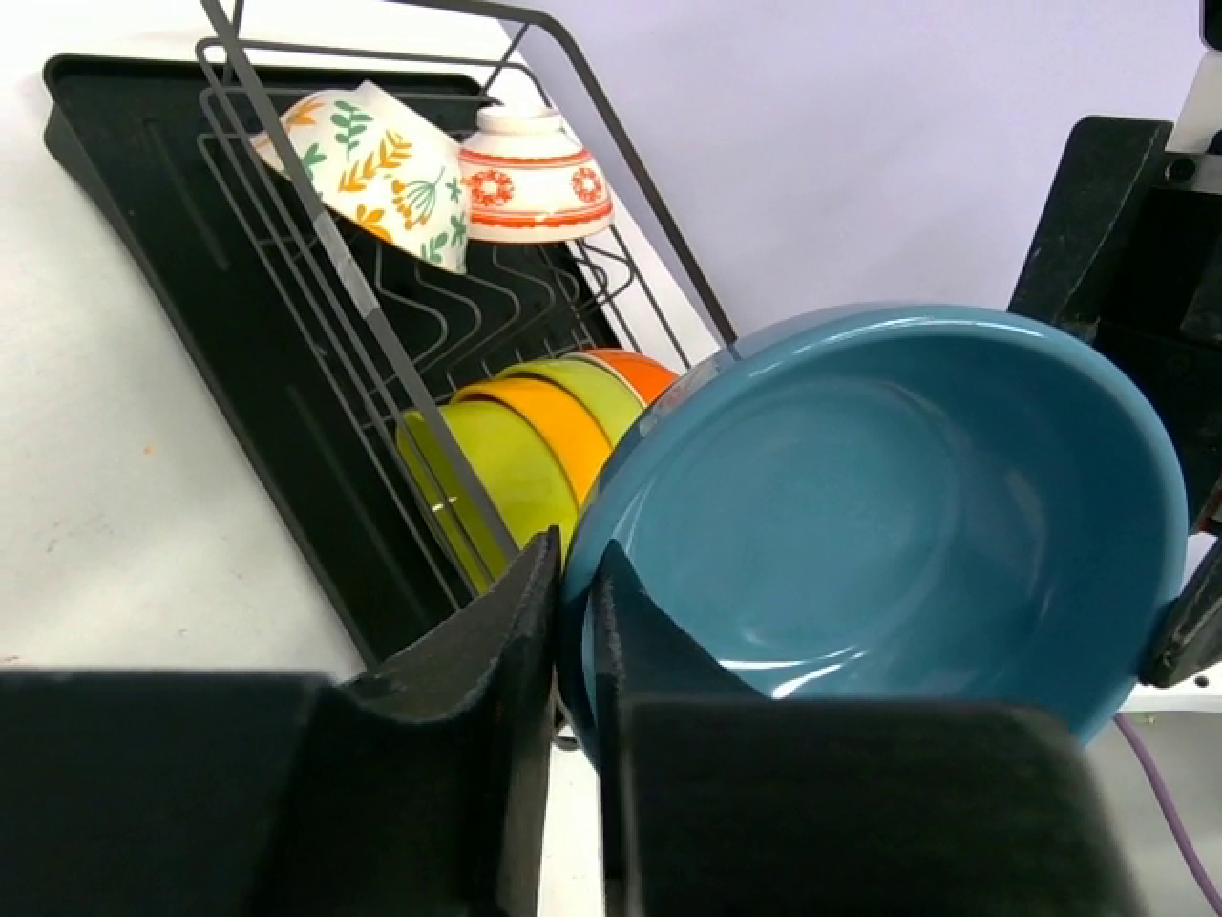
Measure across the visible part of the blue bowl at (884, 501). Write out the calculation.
True span ≈ 11.1 cm
Edges: (577, 529), (1186, 520)
Span in the image = sqrt((1186 - 577)^2 + (529 - 520)^2) = 609 px
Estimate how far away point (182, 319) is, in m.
0.355
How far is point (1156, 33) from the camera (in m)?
0.523
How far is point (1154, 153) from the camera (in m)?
0.181
